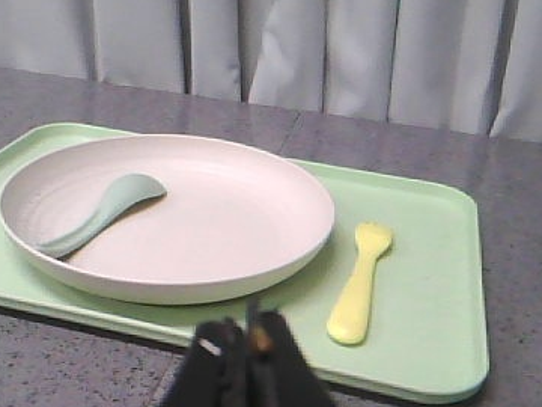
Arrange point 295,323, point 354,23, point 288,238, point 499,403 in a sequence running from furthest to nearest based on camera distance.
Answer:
point 354,23, point 288,238, point 295,323, point 499,403

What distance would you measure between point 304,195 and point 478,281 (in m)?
0.134

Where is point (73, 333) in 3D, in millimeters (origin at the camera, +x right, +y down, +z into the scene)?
(-110, 72, 411)

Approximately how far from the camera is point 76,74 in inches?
32.88

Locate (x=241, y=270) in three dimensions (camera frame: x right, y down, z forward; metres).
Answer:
(-0.019, 0.043, 0.483)

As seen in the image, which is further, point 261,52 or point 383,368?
point 261,52

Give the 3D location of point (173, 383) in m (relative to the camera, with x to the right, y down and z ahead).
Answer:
(-0.012, 0.022, 0.093)

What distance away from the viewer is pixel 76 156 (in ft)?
1.852

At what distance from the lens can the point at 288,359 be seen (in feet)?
0.321

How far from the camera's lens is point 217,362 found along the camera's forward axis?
97 mm

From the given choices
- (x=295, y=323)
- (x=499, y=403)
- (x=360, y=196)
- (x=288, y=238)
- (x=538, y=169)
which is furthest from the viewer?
(x=538, y=169)

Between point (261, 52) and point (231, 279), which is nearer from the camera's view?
point (231, 279)

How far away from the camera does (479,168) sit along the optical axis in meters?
0.691

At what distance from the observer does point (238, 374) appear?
0.095 meters

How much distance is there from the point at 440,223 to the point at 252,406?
49.4cm

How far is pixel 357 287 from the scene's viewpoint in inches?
18.49

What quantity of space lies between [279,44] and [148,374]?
473mm

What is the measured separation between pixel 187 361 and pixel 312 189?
0.447m

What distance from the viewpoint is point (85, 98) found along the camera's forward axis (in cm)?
77.0

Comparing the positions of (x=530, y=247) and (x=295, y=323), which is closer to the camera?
(x=295, y=323)

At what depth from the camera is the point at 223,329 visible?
4.28 inches

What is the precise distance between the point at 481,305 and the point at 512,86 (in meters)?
0.365

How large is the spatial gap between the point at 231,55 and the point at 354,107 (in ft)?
0.473
